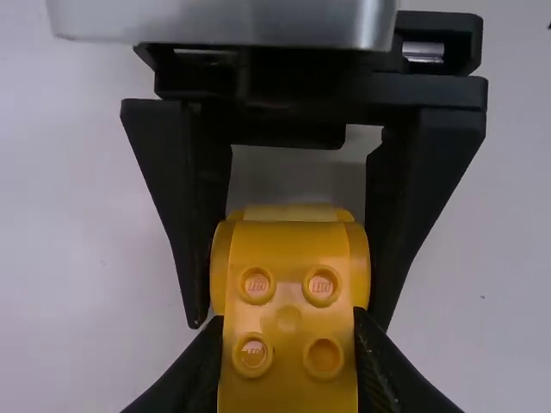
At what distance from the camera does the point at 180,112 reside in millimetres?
91

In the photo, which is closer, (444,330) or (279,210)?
(279,210)

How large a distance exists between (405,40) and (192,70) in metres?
0.060

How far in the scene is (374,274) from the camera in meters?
0.106

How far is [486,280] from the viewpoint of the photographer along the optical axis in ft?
0.461

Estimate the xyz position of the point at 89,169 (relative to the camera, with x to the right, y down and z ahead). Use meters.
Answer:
(-0.095, -0.020, 0.164)

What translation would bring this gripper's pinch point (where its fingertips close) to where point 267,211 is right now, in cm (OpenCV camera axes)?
(-0.6, -3.4, 1.5)

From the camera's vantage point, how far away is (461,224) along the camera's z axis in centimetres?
15.0

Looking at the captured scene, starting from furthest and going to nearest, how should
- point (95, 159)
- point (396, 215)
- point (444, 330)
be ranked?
1. point (95, 159)
2. point (444, 330)
3. point (396, 215)

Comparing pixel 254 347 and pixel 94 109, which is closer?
pixel 254 347

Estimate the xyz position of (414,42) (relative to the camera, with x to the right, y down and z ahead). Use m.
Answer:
(0.037, -0.047, 0.094)

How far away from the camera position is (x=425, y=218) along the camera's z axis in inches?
3.83

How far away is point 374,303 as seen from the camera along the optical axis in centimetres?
10.8

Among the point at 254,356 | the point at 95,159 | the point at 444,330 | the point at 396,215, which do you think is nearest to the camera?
the point at 254,356

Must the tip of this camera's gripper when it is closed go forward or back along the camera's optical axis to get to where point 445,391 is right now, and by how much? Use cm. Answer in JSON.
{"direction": "forward", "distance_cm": 2.9}

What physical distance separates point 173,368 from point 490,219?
0.483 ft

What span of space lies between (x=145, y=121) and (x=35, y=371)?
10.9cm

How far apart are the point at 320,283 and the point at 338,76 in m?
0.054

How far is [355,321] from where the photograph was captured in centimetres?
8.5

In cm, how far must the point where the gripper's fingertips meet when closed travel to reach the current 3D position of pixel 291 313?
1.5

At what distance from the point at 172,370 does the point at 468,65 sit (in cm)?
10.8

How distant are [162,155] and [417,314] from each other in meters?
0.113

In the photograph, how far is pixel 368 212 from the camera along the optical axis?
0.434 feet

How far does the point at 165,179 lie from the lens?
0.320ft

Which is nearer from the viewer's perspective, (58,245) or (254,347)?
(254,347)

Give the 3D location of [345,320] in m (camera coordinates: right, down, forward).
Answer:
(0.015, 0.027, 0.083)

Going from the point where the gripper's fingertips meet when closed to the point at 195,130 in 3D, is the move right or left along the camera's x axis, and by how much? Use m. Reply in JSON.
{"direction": "left", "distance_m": 0.026}
